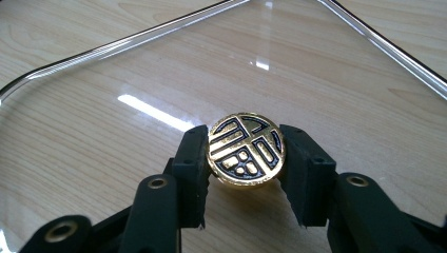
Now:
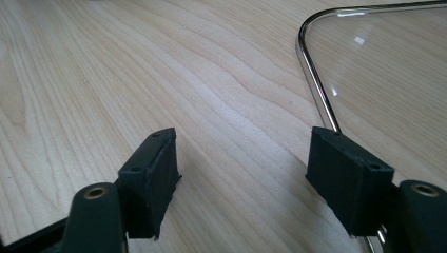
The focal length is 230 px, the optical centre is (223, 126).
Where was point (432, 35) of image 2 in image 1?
[138, 75]
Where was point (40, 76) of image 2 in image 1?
out of view
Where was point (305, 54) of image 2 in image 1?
out of view
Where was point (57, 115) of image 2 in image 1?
out of view
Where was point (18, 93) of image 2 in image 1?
out of view
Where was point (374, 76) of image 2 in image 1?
[67, 149]
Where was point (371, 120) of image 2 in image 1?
[48, 208]
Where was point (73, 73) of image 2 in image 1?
out of view
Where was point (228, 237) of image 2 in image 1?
out of view
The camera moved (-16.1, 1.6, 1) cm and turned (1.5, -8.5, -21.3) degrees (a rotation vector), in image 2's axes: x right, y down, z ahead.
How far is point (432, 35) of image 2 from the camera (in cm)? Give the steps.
In image 1: (138, 75)
Lens distortion: small
With the camera's turn undone = (138, 75) rotated by (-1.5, 8.5, 21.3) degrees = (197, 63)
Parallax in x = 197 - 432 = -235 px
Pixels from centre = 197 - 223 = -26 px
Depth = (focal length · move right - pixels from centre · move ahead) / parallax = (230 · (-16.1) - (-26) · 1) / (-235) = (-3703 - (-26)) / (-235) = -3677 / (-235) = 15.6 cm
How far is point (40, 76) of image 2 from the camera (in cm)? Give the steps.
In image 1: out of view, so can't triangulate
Depth ≈ 13.8 cm
